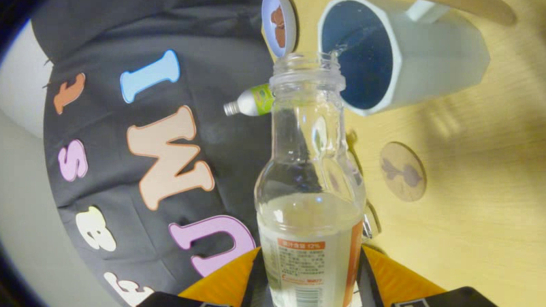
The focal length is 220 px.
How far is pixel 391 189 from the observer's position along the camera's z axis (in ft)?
0.90

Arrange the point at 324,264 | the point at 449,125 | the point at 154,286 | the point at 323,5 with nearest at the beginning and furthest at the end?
the point at 324,264 < the point at 449,125 < the point at 323,5 < the point at 154,286

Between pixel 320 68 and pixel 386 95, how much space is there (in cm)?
4.0

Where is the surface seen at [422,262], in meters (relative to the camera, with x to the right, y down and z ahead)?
(0.205, 0.180, 0.229)

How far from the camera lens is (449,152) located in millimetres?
166

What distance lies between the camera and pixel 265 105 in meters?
0.39

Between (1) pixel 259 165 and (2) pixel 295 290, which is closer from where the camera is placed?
(2) pixel 295 290

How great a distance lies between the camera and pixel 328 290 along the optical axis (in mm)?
97

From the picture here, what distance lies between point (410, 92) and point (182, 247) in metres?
0.89

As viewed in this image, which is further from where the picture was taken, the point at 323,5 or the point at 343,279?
the point at 323,5

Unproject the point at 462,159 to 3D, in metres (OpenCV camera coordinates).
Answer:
(0.173, 0.004, 0.151)

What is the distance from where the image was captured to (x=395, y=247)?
11.53 inches

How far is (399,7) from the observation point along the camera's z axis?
0.08m

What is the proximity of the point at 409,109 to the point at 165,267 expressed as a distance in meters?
1.00

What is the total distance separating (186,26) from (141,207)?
0.83 meters

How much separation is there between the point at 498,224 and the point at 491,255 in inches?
1.80

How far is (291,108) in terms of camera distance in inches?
3.96

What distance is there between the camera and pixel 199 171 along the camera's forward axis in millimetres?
747

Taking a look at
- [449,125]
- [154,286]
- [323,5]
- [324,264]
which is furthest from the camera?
[154,286]

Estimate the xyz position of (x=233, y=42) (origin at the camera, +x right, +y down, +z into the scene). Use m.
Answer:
(-0.169, -0.480, 0.746)

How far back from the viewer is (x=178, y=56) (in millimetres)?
741

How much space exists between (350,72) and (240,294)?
174 millimetres
